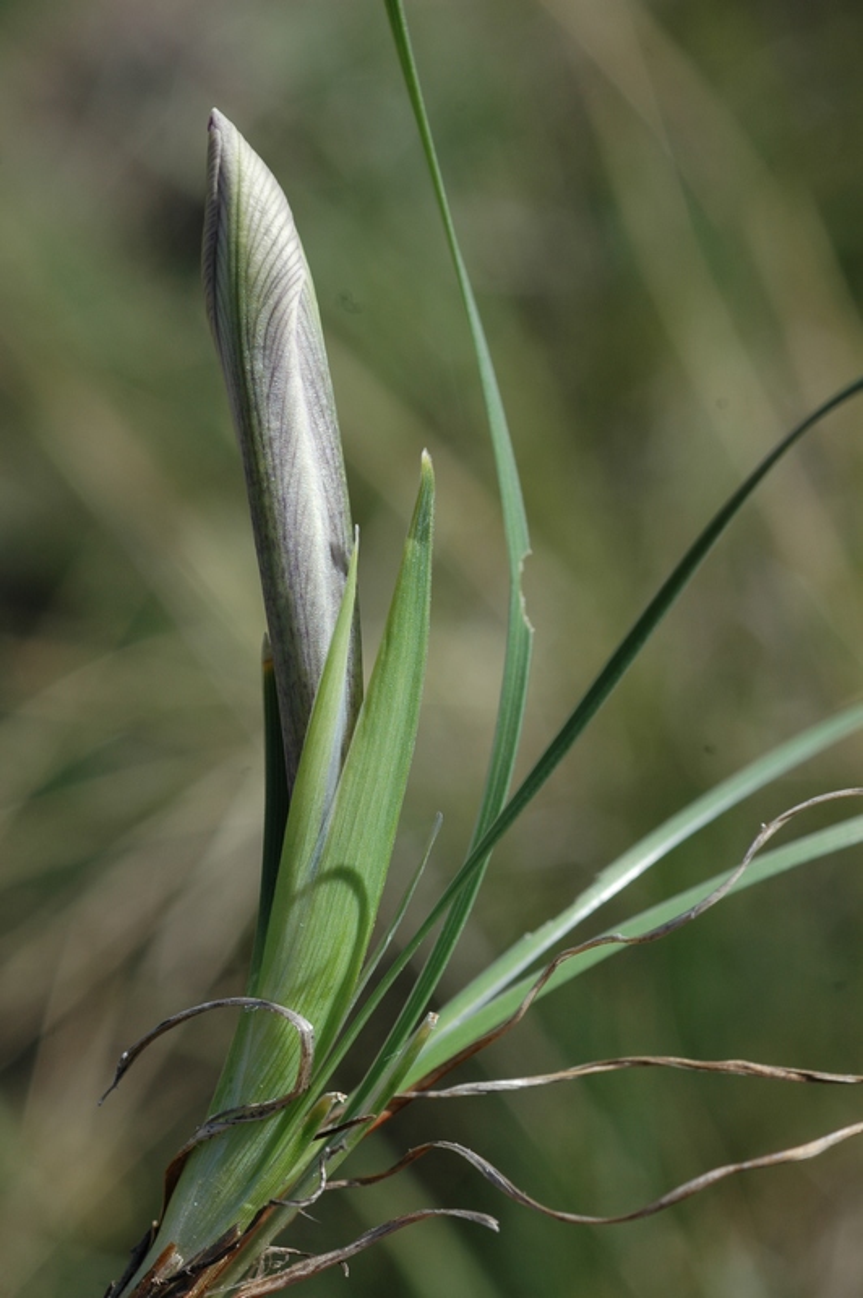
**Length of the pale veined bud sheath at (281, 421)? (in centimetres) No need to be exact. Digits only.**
5

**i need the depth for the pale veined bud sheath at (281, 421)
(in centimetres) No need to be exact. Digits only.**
10

